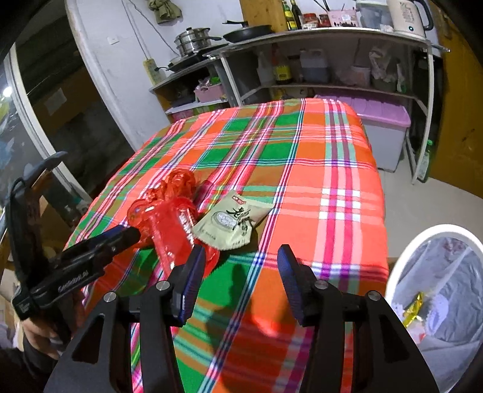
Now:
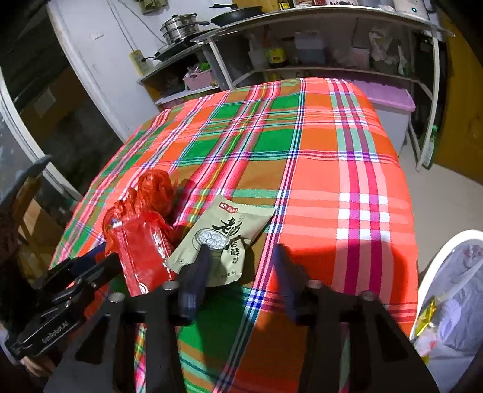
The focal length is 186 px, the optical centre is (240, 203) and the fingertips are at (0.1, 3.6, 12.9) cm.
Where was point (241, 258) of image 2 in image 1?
[249, 232]
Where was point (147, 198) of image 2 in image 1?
[176, 190]
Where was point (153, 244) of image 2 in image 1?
[179, 223]
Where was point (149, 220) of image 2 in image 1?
[177, 205]
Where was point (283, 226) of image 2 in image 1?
[280, 210]
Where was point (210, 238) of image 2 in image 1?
[224, 218]
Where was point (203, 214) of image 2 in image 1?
[219, 202]
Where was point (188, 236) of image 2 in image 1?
[207, 215]
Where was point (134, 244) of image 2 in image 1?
[163, 222]
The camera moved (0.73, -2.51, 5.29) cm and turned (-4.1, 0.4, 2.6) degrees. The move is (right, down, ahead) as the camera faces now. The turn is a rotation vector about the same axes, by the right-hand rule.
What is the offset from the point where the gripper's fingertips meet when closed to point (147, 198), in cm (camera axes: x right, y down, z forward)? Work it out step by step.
Match in image 1: (176, 190)
Lens distortion: too large to triangulate
Estimated depth ≈ 15.3 cm
Right of the camera ≈ -8.4 cm
Down from the camera ≈ -0.5 cm
From the fingertips = (right, down, depth) − fingertips = (-8.4, -0.5, 15.3) − (0.1, 3.6, 12.9) = (-8.5, -4.1, 2.4) cm
Between the fingers? no
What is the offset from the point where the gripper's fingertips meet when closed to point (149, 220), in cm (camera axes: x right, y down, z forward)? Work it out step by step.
Match in image 1: (177, 205)
Lens distortion: too large to triangulate
Estimated depth ≈ 14.2 cm
Right of the camera ≈ -7.6 cm
Down from the camera ≈ 1.4 cm
From the fingertips = (right, down, depth) − fingertips = (-7.6, 1.4, 14.2) − (0.1, 3.6, 12.9) = (-7.7, -2.2, 1.3) cm
Between the fingers? no
